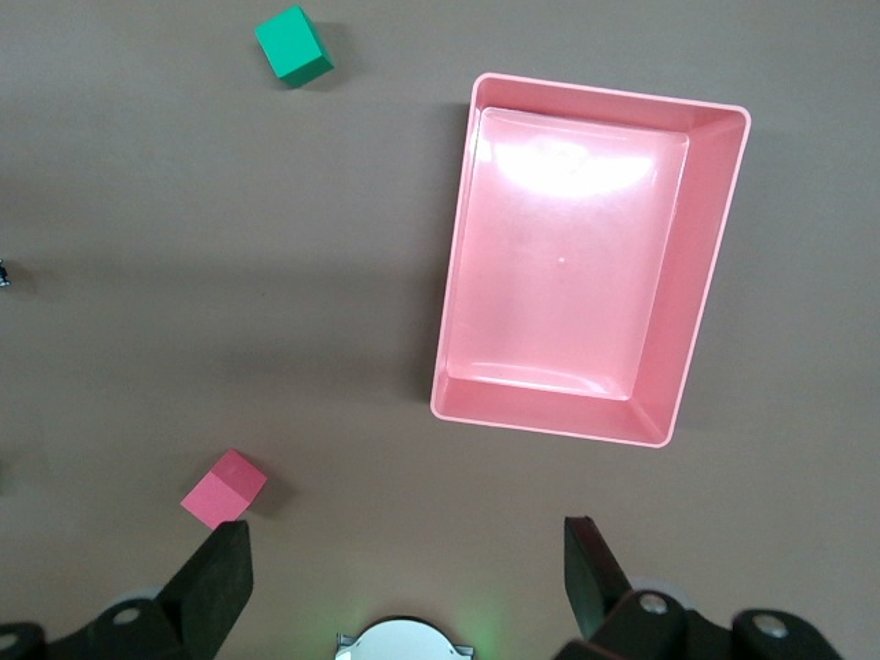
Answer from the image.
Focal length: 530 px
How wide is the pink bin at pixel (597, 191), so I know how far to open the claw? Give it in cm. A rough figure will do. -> 26 cm.
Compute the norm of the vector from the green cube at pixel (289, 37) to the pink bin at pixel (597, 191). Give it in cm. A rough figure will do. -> 34 cm.
